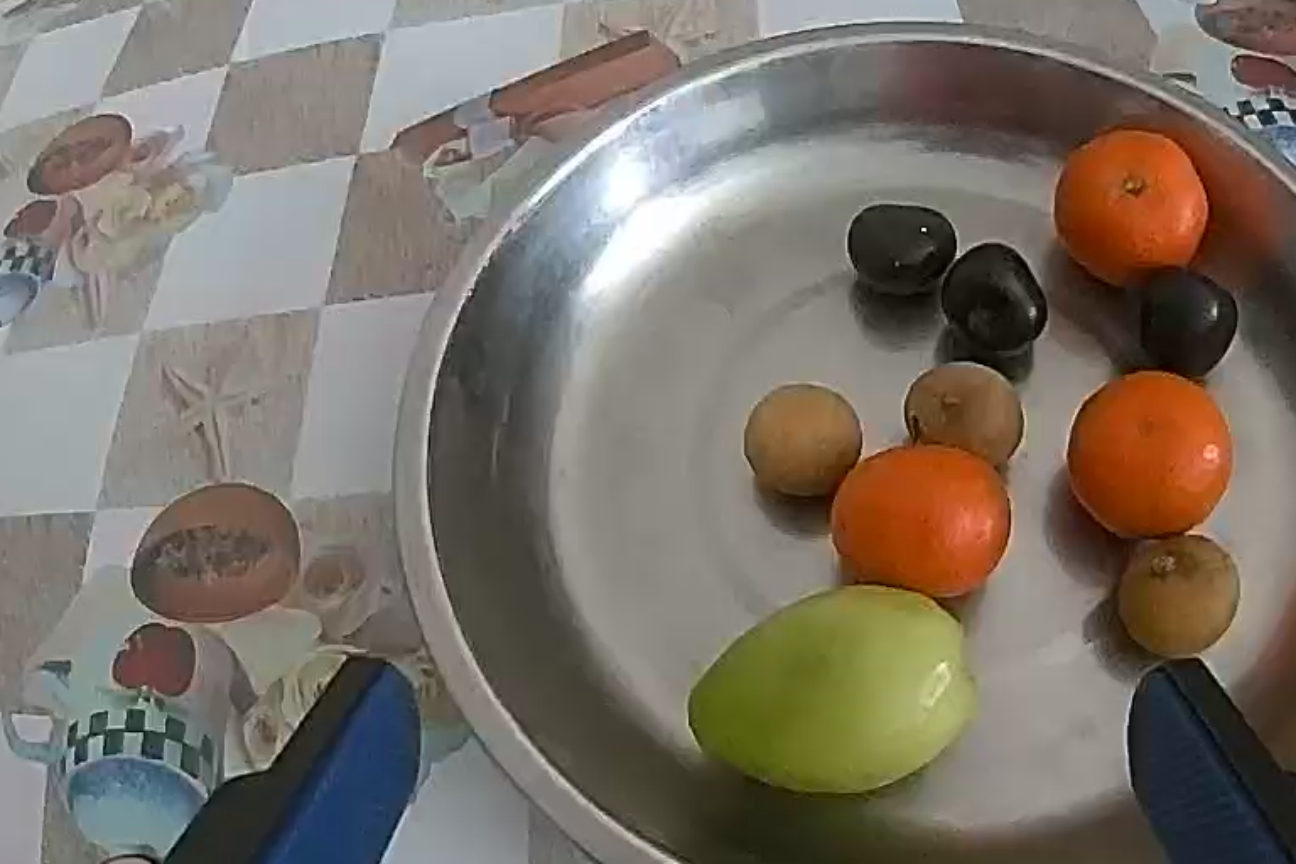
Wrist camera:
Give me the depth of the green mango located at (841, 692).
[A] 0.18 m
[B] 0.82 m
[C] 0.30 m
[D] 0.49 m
[A] 0.18 m
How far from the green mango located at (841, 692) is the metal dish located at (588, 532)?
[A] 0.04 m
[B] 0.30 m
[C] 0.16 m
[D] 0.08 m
[D] 0.08 m
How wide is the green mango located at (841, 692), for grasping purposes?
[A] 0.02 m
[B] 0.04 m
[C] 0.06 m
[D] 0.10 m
[B] 0.04 m
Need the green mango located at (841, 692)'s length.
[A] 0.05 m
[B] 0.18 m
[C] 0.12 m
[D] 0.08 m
[A] 0.05 m
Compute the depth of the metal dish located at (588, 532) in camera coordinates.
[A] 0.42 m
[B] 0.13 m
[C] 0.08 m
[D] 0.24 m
[D] 0.24 m
